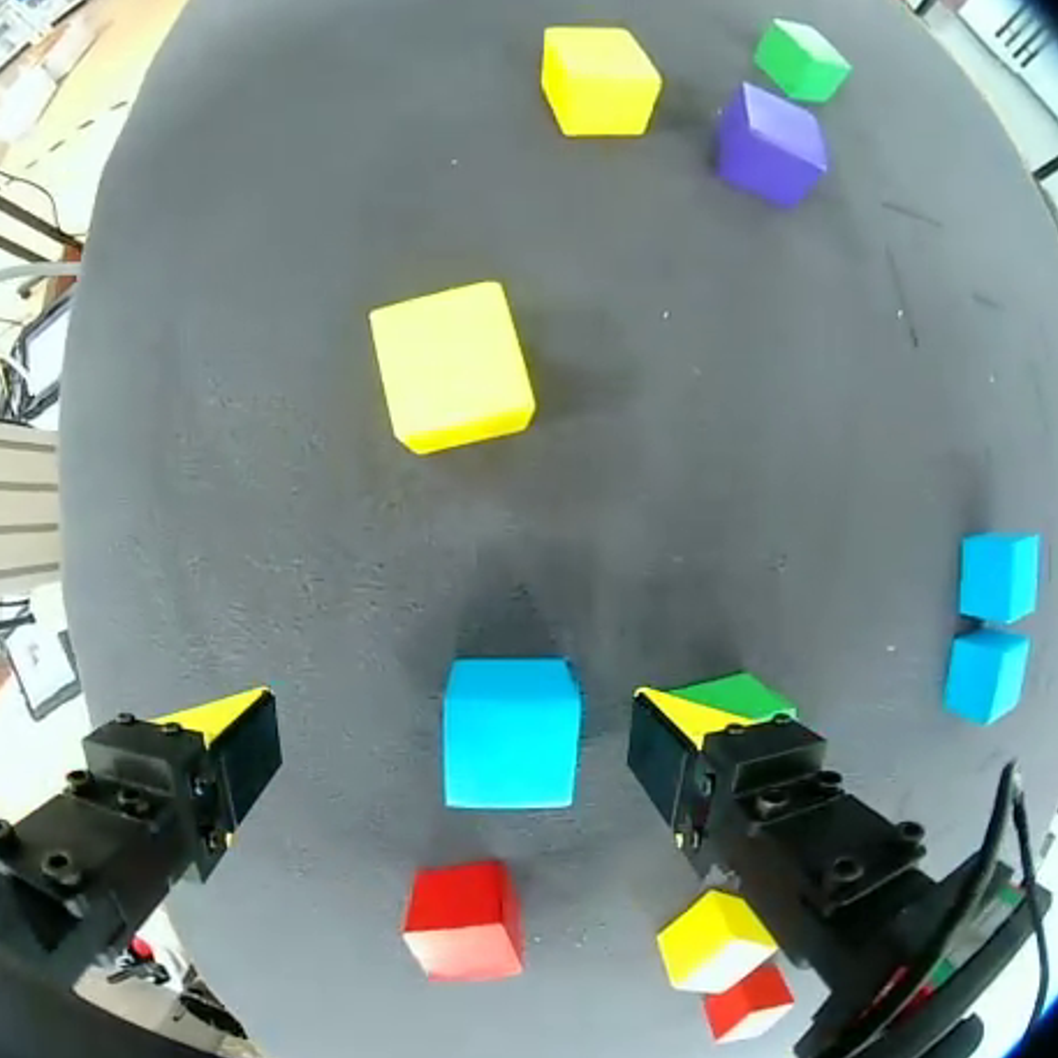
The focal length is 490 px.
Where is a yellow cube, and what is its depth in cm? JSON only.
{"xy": [452, 369], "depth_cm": 9.5}
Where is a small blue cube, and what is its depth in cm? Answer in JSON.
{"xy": [515, 709], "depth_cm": 9.6}
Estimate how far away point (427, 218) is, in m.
0.125
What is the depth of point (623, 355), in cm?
12.3
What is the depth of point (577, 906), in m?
0.128
